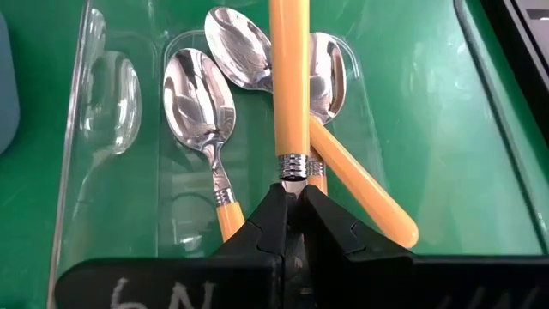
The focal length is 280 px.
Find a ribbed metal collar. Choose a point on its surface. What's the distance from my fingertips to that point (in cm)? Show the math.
Where the fingertips would meet: at (299, 200), depth ≈ 10.9 cm
Ribbed metal collar: at (293, 166), depth ≈ 10.3 cm
Ahead = object depth − fingertip depth = 10.3 − 10.9 = -0.6 cm
Right of the fingertips ≈ -0.3 cm
Down from the fingertips ≈ -1.3 cm
Distance = √(ahead² + right² + down²) = √((-0.6)² + (-0.3)² + (-1.3)²) = 1.5 cm
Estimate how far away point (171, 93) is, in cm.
16.5
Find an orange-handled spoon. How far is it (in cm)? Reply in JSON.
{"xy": [289, 77], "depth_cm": 10.6}
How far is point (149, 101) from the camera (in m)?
0.182
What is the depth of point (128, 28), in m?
0.196
